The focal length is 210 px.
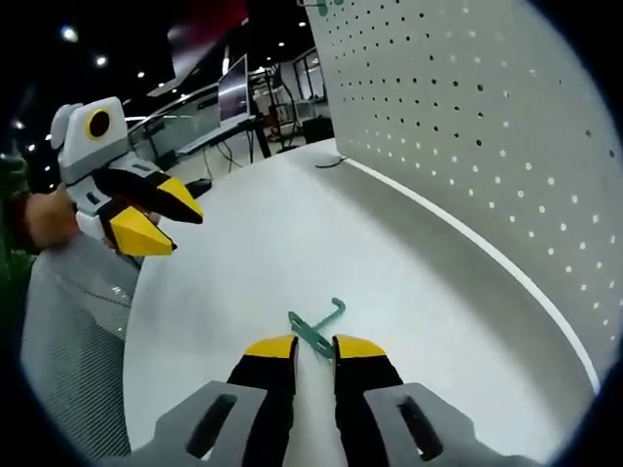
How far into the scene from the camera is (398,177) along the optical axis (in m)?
0.259

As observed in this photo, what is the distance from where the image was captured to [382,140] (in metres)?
0.254

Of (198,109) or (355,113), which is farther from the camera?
(198,109)

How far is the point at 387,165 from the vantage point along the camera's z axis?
0.270 metres

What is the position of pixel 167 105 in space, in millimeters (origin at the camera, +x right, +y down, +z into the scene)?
(-4082, -3753, 3663)

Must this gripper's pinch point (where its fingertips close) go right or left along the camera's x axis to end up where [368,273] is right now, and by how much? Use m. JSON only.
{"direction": "right", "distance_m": 0.036}

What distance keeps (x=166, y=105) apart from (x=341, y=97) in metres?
6.390

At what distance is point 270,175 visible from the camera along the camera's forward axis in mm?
404

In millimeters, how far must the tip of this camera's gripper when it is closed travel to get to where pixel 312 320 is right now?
29

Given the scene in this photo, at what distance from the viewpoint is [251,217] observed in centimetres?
29.0

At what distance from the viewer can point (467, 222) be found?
0.174 metres

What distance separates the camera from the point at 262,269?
206mm

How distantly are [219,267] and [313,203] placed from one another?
15.1cm

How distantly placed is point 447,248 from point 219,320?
0.230 meters

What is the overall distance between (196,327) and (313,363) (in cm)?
11.9

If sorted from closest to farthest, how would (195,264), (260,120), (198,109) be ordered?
(195,264)
(260,120)
(198,109)

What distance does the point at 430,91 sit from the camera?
139 millimetres

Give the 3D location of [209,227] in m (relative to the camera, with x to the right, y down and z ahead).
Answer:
(-0.167, -0.021, 0.297)

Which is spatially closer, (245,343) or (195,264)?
(245,343)

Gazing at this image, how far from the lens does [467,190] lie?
0.160 meters

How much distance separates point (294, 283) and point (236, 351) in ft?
0.265

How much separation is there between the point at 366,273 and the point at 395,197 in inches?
5.35

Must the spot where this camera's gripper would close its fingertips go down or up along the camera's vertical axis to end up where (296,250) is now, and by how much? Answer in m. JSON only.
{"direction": "up", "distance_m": 0.045}

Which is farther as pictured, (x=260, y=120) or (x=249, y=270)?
(x=260, y=120)

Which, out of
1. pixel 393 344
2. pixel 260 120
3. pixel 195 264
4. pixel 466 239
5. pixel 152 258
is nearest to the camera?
pixel 393 344

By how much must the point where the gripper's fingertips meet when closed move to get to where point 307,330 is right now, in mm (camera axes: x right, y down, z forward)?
(-17, 12, 16)

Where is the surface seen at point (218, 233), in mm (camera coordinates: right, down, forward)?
(-141, -11, 279)
